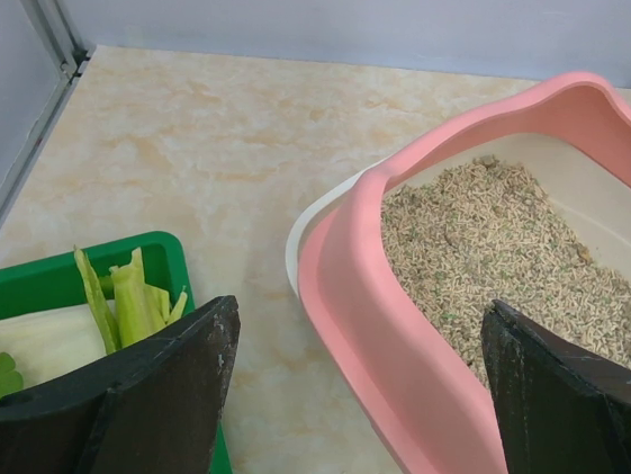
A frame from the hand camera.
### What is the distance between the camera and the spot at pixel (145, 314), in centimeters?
It's roughly 29.6 cm from the lens.

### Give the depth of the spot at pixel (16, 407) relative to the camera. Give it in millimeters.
The spot at pixel (16, 407) sits about 72 mm away.

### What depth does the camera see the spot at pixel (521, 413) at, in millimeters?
About 108 mm.

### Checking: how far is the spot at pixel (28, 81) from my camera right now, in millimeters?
About 562 mm.

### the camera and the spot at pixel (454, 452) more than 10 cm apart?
yes

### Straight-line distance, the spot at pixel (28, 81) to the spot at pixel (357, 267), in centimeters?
I get 49.6 cm.

